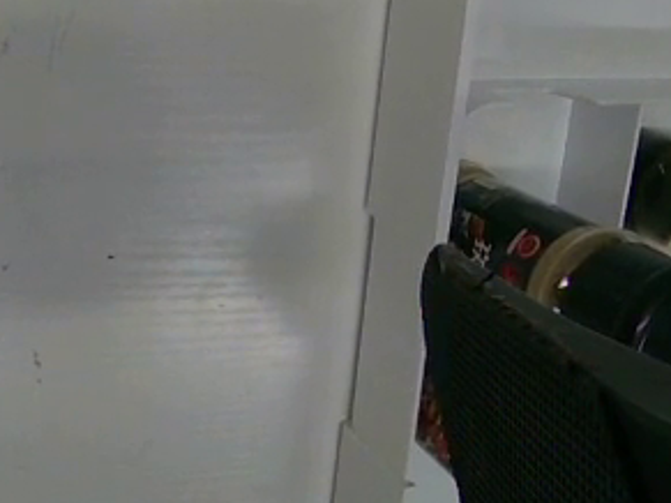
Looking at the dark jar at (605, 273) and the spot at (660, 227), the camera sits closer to the dark jar at (605, 273).
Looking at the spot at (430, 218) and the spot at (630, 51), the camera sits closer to the spot at (430, 218).
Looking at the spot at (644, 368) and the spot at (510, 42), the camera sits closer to the spot at (644, 368).
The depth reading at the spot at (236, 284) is 31 cm.
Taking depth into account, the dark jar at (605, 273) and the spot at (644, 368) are 16 cm apart.
